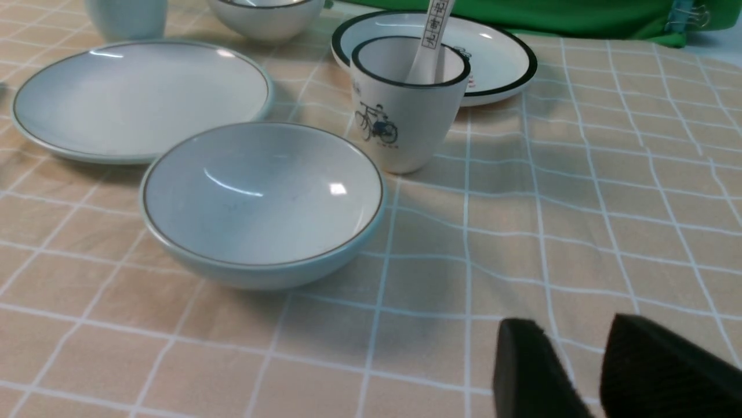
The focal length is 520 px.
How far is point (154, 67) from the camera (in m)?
0.442
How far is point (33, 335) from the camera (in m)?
0.251
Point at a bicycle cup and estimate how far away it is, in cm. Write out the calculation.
Position in the image: (406, 112)
Opposite edges: (352, 92), (455, 117)
Size in the image = sqrt((455 - 352)^2 + (117 - 92)^2) = 106 px
Real size ≈ 6.8 cm
Distance from the camera = focal length * real size / size in the image = 520 * 6.8 / 106 = 33.4 cm
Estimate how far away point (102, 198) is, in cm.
32.9
